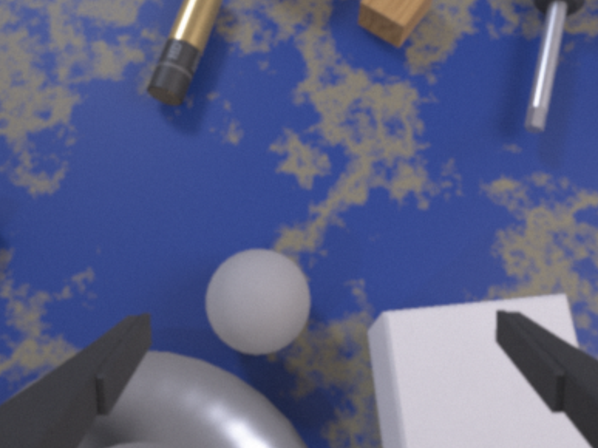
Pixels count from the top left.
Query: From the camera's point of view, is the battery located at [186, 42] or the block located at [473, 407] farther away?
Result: The battery.
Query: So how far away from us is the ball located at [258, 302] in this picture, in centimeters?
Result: 23.6 cm.
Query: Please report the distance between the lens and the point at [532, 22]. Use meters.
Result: 0.315 m.
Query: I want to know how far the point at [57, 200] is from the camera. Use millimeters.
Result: 293 mm.
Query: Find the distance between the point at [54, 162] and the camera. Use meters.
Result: 0.299 m.
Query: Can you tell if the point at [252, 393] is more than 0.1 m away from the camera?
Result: Yes.
